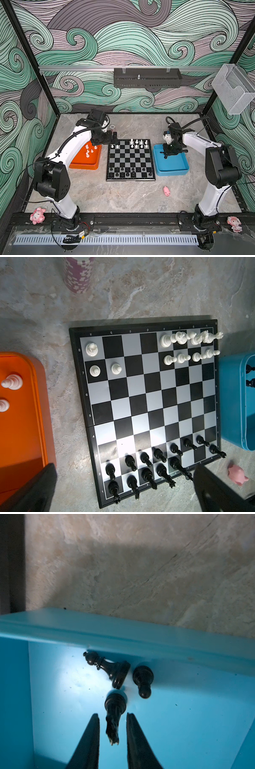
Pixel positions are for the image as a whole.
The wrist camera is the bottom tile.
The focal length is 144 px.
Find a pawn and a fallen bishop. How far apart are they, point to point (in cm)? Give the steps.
Pawn: pixel (143, 679), depth ≈ 10.0 cm
Fallen bishop: pixel (106, 666), depth ≈ 10.3 cm
Offset across the image ≈ 2.7 cm
Depth offset = 10.3 − 10.0 = 0.3 cm
Distance = √(offset across the image² + depth offset²) = √(2.7² + 0.3²) = 2.7 cm
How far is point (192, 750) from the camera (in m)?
0.124
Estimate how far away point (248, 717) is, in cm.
10.9
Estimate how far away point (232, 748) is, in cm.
11.8
